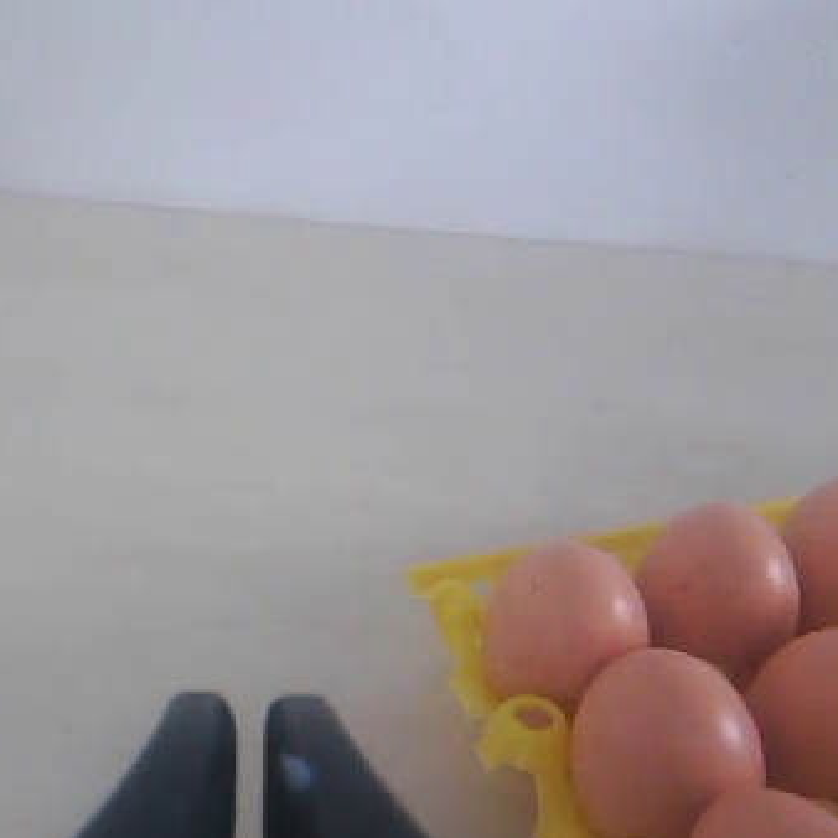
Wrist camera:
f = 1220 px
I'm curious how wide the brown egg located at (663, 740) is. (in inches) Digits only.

1.8

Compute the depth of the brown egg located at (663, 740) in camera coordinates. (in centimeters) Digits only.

27.3

